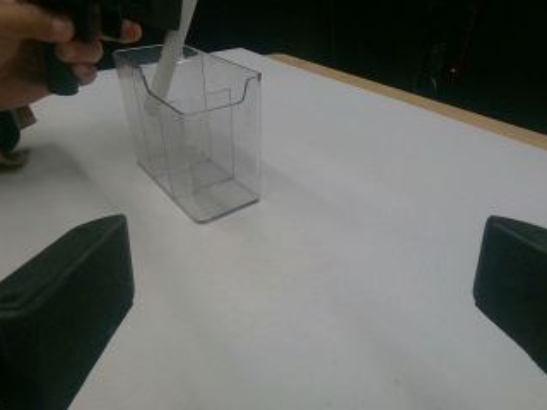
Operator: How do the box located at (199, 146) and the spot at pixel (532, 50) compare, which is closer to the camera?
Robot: The box located at (199, 146)
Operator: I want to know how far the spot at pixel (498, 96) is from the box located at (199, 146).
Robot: Approximately 198.7 cm
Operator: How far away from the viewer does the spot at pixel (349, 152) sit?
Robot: Approximately 38.8 cm
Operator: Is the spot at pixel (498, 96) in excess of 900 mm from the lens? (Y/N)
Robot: Y
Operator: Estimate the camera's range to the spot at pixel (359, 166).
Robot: Approximately 36.6 cm
